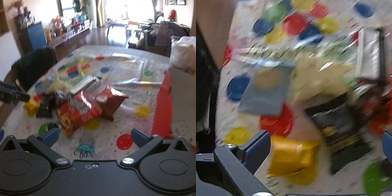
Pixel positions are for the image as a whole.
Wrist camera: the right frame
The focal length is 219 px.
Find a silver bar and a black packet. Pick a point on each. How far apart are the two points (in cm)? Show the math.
Silver bar: pixel (370, 53), depth ≈ 31.0 cm
Black packet: pixel (341, 129), depth ≈ 23.2 cm
Gap in the image plane ≈ 10.3 cm
Depth gap = 31.0 - 23.2 = 7.8 cm
Distance = sqrt(gap in the image plane^2 + depth gap^2) = sqrt(10.3^2 + 7.8^2) = 12.9 cm
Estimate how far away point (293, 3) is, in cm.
39.8
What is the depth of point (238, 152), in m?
0.100
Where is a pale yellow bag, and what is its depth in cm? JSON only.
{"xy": [320, 77], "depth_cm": 26.2}
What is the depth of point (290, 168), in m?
0.211
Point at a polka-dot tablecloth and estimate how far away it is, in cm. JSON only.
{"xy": [358, 10], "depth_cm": 40.3}
